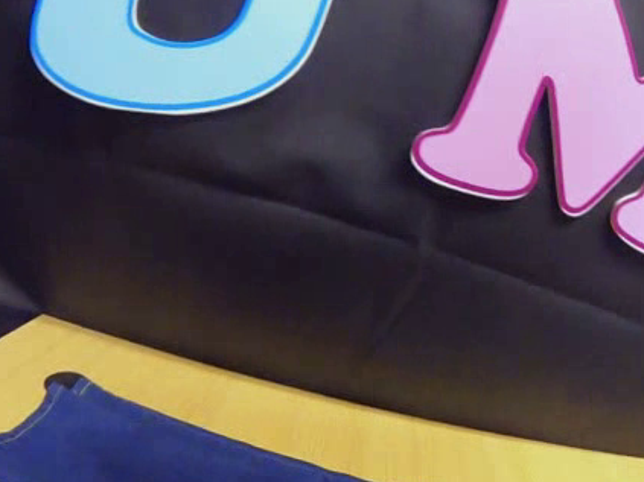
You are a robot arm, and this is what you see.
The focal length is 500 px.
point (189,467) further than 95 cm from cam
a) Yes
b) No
b

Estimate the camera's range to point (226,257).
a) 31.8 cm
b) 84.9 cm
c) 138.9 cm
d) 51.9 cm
d

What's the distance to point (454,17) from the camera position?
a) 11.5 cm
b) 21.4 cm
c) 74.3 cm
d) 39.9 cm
d

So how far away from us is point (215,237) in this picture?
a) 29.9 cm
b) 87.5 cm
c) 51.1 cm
c

